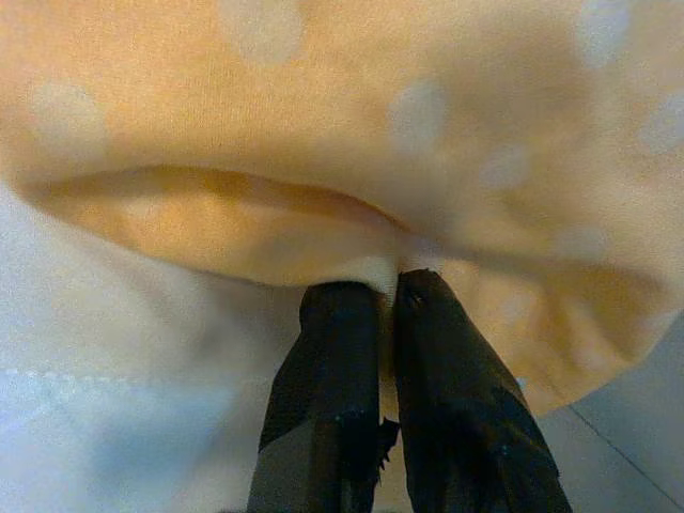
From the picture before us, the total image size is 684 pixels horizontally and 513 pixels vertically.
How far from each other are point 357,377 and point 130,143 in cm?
4.8

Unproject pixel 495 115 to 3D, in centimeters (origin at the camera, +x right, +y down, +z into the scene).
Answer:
(2.3, -2.2, 6.8)

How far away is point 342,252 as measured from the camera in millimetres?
78

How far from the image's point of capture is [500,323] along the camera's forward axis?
115mm

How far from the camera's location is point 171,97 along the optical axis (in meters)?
0.061

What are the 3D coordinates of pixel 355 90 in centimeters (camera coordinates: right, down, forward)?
(0.1, -2.4, 6.3)

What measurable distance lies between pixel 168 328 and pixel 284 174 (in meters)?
0.047

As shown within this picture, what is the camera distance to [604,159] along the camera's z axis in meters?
0.074

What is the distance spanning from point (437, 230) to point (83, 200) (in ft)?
0.213

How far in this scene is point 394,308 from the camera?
0.078 meters

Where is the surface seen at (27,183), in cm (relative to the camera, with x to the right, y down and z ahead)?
(-5.2, -1.2, 7.0)

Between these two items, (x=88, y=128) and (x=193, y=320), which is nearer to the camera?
(x=88, y=128)

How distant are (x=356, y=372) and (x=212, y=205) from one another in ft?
0.132

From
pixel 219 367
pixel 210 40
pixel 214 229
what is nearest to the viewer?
pixel 210 40

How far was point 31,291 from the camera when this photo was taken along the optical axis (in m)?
0.082

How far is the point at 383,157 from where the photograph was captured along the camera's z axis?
0.226ft

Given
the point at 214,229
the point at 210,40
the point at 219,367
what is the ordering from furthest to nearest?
the point at 219,367 → the point at 214,229 → the point at 210,40

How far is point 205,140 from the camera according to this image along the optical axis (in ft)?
0.209

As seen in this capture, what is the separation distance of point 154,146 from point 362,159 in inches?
1.23

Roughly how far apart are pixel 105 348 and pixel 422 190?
7.3cm

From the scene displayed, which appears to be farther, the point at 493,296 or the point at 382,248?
the point at 493,296

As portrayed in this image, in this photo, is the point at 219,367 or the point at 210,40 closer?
the point at 210,40

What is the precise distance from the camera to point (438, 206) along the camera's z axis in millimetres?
80
